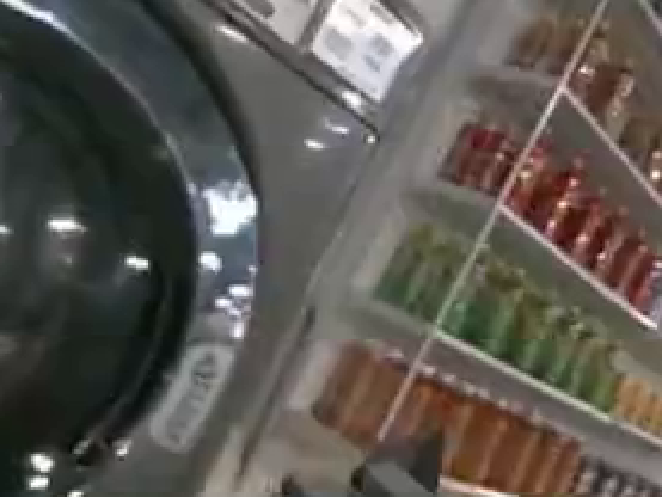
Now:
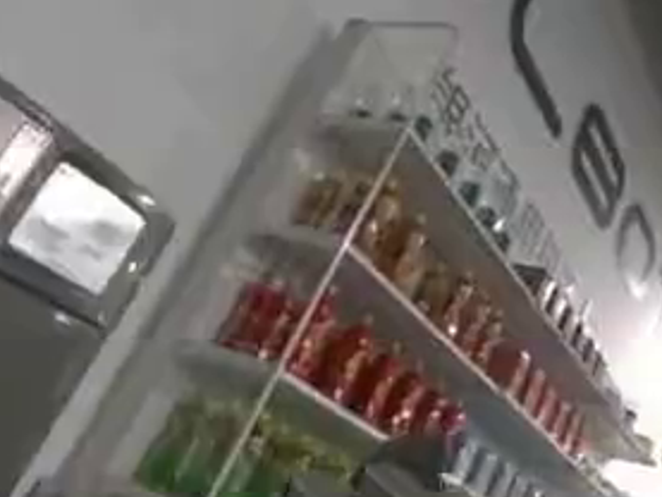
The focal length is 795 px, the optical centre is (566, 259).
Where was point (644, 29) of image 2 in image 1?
out of view
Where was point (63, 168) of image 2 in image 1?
out of view
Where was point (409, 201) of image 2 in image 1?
[619, 45]
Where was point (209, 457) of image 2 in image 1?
[438, 281]
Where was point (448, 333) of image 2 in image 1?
[651, 181]
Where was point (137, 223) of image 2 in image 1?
[407, 39]
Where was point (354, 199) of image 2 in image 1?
[567, 41]
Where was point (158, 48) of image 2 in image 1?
out of view
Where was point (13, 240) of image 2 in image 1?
[315, 48]
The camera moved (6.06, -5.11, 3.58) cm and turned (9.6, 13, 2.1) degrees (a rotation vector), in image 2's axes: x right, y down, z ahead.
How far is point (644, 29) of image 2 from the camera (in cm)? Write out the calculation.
Match in image 1: out of view, so can't triangulate
Depth ≈ 413.2 cm
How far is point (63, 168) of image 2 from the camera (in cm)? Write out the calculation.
Match in image 1: out of view, so can't triangulate
Depth ≈ 71.0 cm
